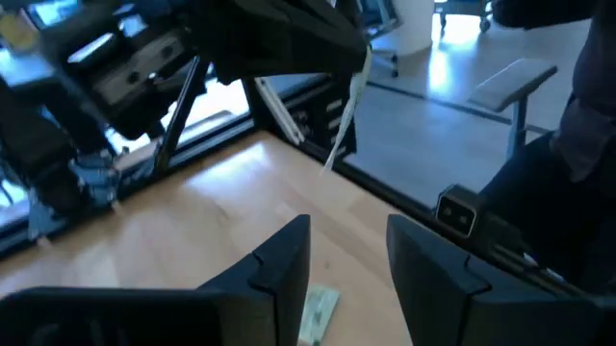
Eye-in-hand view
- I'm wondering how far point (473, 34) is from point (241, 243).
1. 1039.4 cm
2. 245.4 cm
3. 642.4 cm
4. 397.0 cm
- 4
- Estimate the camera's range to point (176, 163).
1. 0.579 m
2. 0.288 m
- 1
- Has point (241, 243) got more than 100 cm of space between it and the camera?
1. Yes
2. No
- 2
